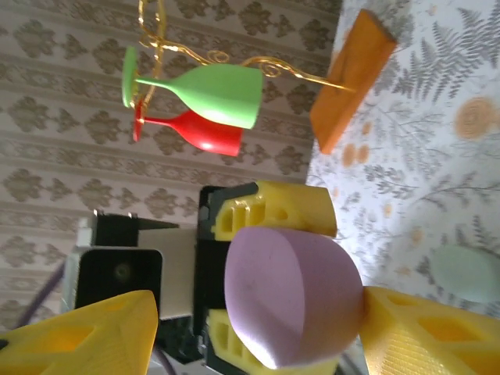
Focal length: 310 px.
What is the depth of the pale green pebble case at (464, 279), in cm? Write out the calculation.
Real size: about 4.2 cm
Edge pixels: (464, 247), (464, 299)
Size in the image = 299 - 247 = 52 px
Depth = focal length * real size / size in the image = 310 * 4.2 / 52 = 25.0 cm
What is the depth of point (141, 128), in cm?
63.8
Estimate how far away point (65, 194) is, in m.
0.63
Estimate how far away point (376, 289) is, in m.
0.09
